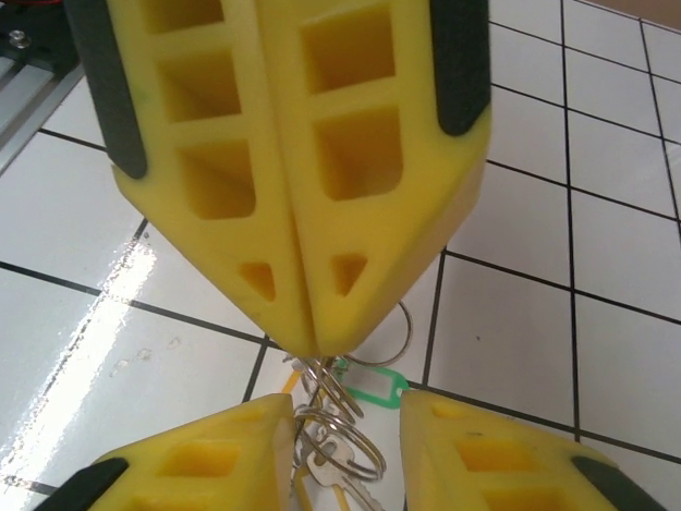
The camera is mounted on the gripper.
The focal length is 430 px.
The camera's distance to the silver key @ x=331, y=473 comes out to 22.9 cm.
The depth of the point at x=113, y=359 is 23.8 cm.
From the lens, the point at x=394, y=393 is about 25.6 cm away.
